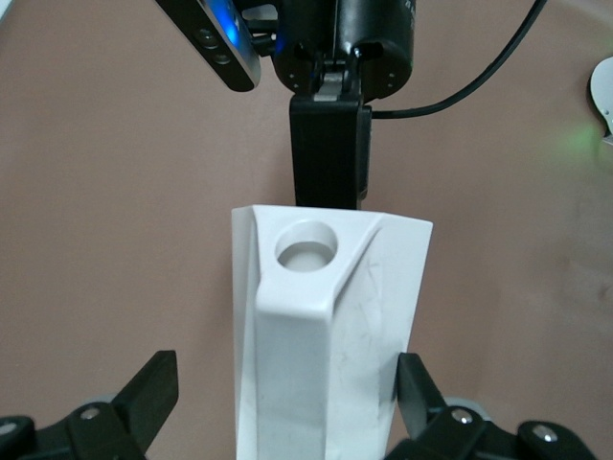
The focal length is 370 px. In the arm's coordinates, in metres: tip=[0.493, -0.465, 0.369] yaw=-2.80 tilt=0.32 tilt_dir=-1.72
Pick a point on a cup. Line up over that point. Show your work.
Cup: at (326, 335)
Spot straight below the gripper: (286, 374)
Gap right in the picture: about 0.009 m
Gap up in the picture: about 0.020 m
Picture right, in the arm's axes = (cos(yaw), sin(yaw)) = (cos(-2.80), sin(-2.80)) = (-0.942, -0.335)
Picture up, in the arm's axes = (-sin(yaw), cos(yaw)) = (0.335, -0.942)
Move = gap right * picture right + gap up * picture up = 0.009 * (-0.942, -0.335) + 0.020 * (0.335, -0.942) = (-0.002, -0.022) m
Target = tip + move = (0.493, -0.465) + (-0.002, -0.022) = (0.491, -0.487) m
Distance to move = sqrt((-0.002)^2 + (-0.022)^2) = 0.022 m
Lined up already (within 0.02 m)? 0.022 >= 0.02, so no
